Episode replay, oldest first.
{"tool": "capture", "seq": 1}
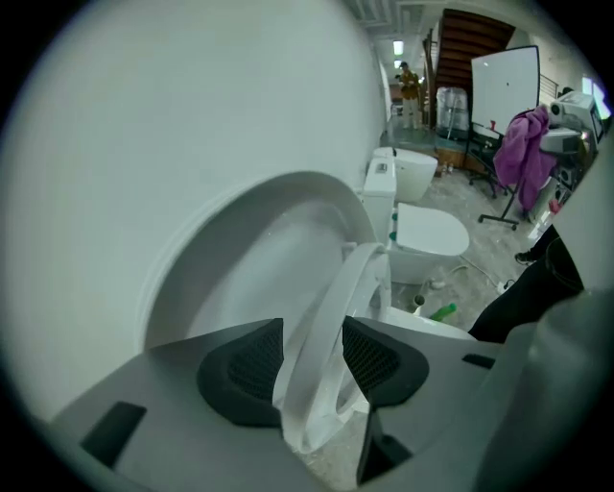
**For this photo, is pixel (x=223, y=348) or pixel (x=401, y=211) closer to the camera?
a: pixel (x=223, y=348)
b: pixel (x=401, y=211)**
a

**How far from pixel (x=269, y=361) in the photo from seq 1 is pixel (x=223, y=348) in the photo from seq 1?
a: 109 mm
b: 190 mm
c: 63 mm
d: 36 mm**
d

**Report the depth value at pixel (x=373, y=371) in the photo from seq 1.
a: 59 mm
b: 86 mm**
a

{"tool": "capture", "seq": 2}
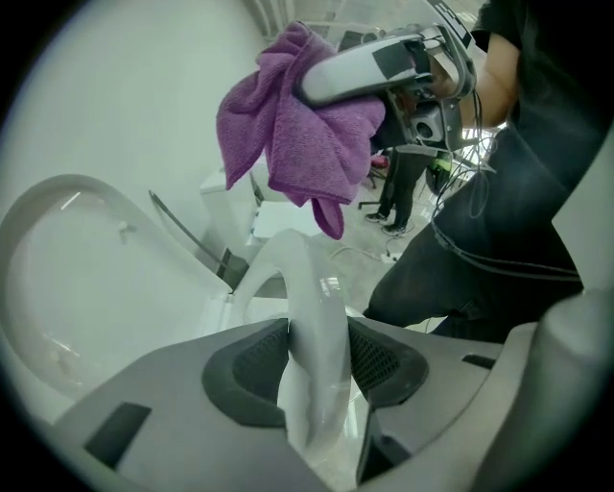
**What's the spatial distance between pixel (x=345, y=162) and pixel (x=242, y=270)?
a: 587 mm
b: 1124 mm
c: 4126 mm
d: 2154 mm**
b

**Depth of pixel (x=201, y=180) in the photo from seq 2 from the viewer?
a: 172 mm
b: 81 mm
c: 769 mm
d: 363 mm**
c

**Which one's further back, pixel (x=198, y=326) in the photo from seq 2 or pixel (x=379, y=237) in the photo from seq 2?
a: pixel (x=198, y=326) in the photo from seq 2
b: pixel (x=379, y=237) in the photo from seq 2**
b

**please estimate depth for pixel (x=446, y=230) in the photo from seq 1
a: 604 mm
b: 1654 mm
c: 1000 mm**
a

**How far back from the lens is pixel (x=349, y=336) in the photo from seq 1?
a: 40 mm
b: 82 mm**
b

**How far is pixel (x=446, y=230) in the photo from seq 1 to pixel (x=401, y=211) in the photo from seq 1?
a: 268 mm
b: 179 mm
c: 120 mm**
a

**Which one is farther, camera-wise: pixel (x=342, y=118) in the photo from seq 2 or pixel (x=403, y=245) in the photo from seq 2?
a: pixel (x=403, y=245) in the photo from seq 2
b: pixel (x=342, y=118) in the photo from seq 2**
a

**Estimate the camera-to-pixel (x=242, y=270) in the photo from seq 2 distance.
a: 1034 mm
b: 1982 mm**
a

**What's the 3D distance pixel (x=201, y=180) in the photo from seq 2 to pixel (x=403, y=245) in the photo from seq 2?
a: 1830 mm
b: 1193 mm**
a

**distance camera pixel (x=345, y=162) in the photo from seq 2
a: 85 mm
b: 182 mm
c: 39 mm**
a

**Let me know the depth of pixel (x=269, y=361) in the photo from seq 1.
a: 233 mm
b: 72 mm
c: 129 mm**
b

